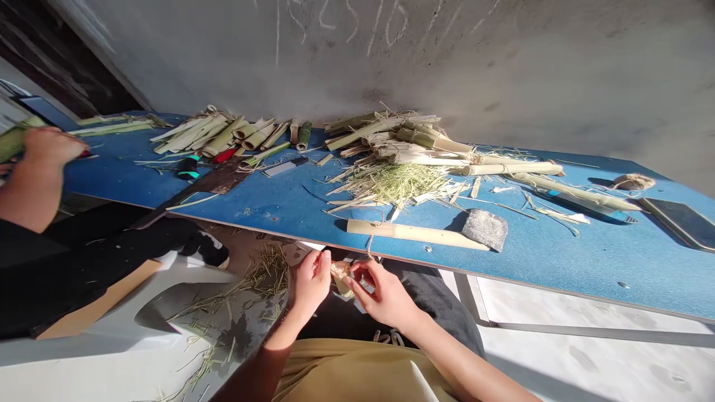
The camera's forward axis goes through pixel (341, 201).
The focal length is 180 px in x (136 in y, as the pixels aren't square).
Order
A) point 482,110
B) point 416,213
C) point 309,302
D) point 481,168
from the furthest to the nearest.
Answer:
1. point 482,110
2. point 481,168
3. point 416,213
4. point 309,302

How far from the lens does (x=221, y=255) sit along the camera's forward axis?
3.291ft

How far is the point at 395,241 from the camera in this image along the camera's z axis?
31.2 centimetres

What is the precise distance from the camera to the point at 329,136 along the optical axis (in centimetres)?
65.1

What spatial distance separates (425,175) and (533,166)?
0.888ft

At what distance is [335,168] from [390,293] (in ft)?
1.26

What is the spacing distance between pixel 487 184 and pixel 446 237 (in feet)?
0.91

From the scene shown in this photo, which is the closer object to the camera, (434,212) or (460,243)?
(460,243)

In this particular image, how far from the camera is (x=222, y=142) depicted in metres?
0.51

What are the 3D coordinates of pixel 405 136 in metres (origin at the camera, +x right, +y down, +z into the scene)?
(0.183, -0.245, 0.501)

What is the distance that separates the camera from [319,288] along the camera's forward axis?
0.28 meters

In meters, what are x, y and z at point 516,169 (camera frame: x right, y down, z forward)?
(0.446, -0.109, 0.449)

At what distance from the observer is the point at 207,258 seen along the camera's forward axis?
2.981 feet

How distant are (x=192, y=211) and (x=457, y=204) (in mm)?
559

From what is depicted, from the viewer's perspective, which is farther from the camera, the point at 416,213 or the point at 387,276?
the point at 416,213

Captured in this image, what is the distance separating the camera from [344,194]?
1.314ft

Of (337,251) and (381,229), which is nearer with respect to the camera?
(381,229)

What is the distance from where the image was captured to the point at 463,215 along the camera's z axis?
1.219 ft

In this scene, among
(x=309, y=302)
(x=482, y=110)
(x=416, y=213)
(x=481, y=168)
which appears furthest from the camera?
(x=482, y=110)

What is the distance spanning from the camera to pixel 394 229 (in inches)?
12.42

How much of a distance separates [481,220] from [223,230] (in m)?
1.48

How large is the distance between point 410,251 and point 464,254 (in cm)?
9.0

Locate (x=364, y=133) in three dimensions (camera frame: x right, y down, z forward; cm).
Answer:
(6.5, -25.6, 49.9)
